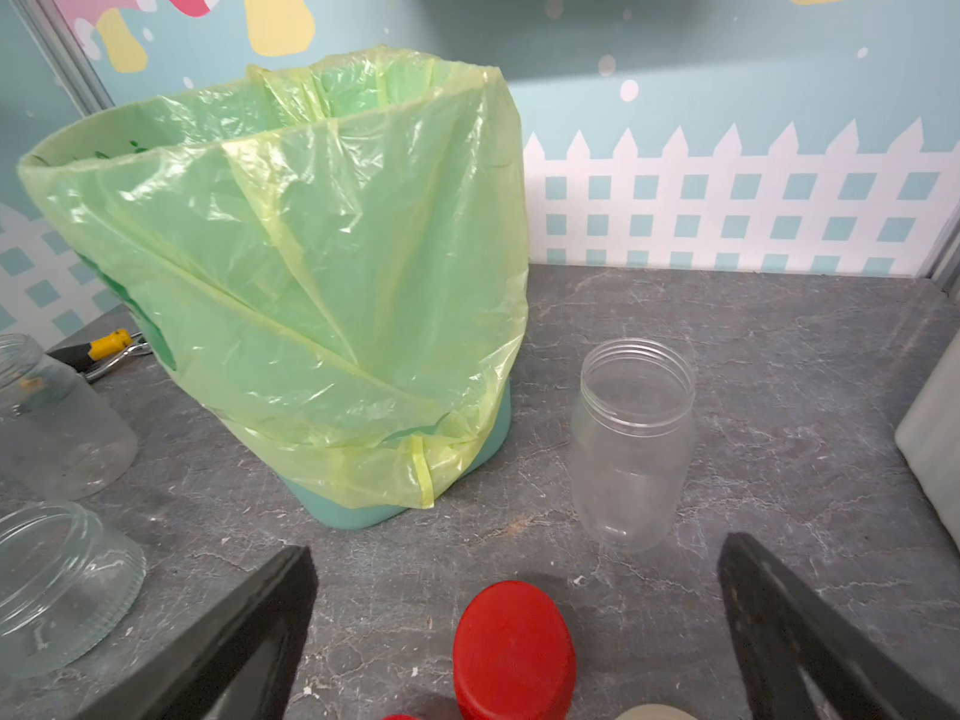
Please give the three-axis offset from the jaws to the red lid at <512, 648>.
[a] right: 0.1 cm / down: 15.0 cm / forward: 6.8 cm [b] right: 0.1 cm / up: 15.0 cm / forward: 6.8 cm
[a] right: 0.1 cm / down: 15.0 cm / forward: 6.8 cm
